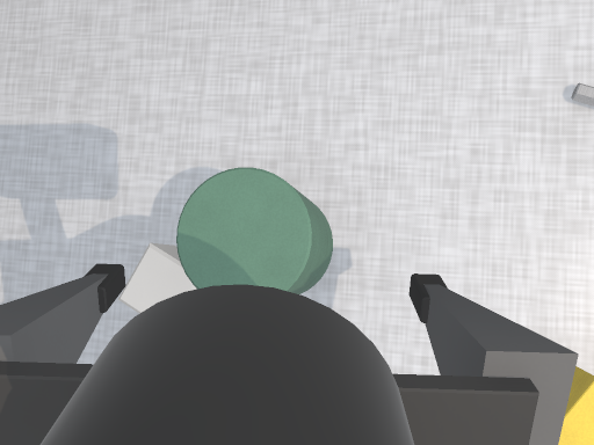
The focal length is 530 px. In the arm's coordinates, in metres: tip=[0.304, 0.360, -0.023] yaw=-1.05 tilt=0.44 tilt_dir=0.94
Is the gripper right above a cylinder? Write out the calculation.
Cylinder: pixel (253, 233)
Where the gripper would land: (271, 280)
Offset right in the picture: about -0.008 m
Offset up in the picture: about 0.017 m
Picture right, in the arm's axes = (cos(yaw), sin(yaw)) = (cos(-1.05), sin(-1.05)) = (0.498, -0.867)
Picture up, in the arm's axes = (-sin(yaw), cos(yaw)) = (0.867, 0.498)
Move = offset right * picture right + offset up * picture up = -0.008 * (0.498, -0.867) + 0.017 * (0.867, 0.498) = (0.011, 0.015) m
Goal = tip + move = (0.304, 0.360) + (0.011, 0.015) = (0.315, 0.375) m
Distance to move = sqrt(0.011^2 + 0.015^2) = 0.019 m
Lined up (within 0.02 m)? 0.019 < 0.02, so yes
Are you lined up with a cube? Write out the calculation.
Cube: pixel (156, 278)
Where the gripper would land: (271, 280)
Offset right in the picture: about -0.061 m
Offset up in the picture: about -0.002 m
Picture right, in the arm's axes = (cos(yaw), sin(yaw)) = (cos(-1.05), sin(-1.05)) = (0.498, -0.867)
Picture up, in the arm's axes = (-sin(yaw), cos(yaw)) = (0.867, 0.498)
Move = offset right * picture right + offset up * picture up = -0.061 * (0.498, -0.867) + (-0.002) * (0.867, 0.498) = (-0.032, 0.052) m
Goal = tip + move = (0.304, 0.360) + (-0.032, 0.052) = (0.272, 0.412) m
Distance to move = sqrt((-0.032)^2 + 0.052^2) = 0.061 m
Lined up (within 0.02 m)? 0.061 >= 0.02, so no
